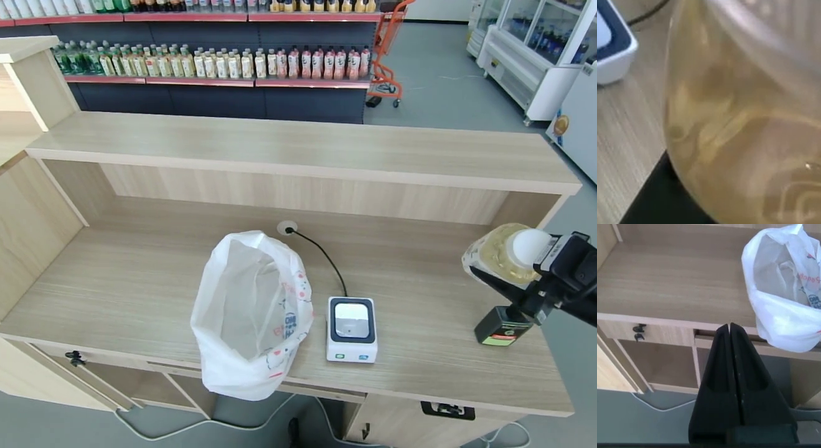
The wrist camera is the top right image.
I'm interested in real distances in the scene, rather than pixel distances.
Straight-line distance, point x=655, y=4 to point x=653, y=7? about 6 mm
Of the two, point x=623, y=28 and point x=653, y=7, which one is farther back? point x=653, y=7
In this picture, how far from the camera is point x=635, y=187? about 402 mm
How far back from the lens is point x=630, y=135? about 415 mm
What's the depth to point x=655, y=4? about 472 mm
Distance, point x=630, y=135 to point x=635, y=187? about 51 mm
